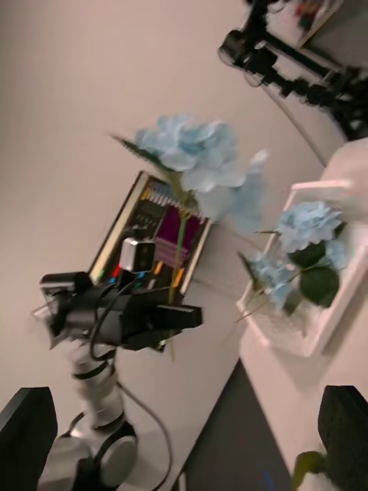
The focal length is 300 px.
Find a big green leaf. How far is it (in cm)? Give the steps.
Position in the image: (318, 285)
Endpoints: (309, 301), (326, 267)
Span in the image = sqrt((326 - 309)**2 + (301 - 267)**2) = 38 px
Physical span ~ 8.5 cm
Distance = focal length * physical span / span in the image = 300 * 8.5 / 38 = 67.1 cm
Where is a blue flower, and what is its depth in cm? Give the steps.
Position in the image: (297, 227)
Endpoints: (279, 234), (341, 212)
Span in the image = sqrt((341 - 279)**2 + (234 - 212)**2) = 66 px
Physical span ~ 14.5 cm
Distance = focal length * physical span / span in the image = 300 * 14.5 / 66 = 65.9 cm
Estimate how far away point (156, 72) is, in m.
2.173
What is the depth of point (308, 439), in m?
0.563
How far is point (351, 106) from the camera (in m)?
0.881
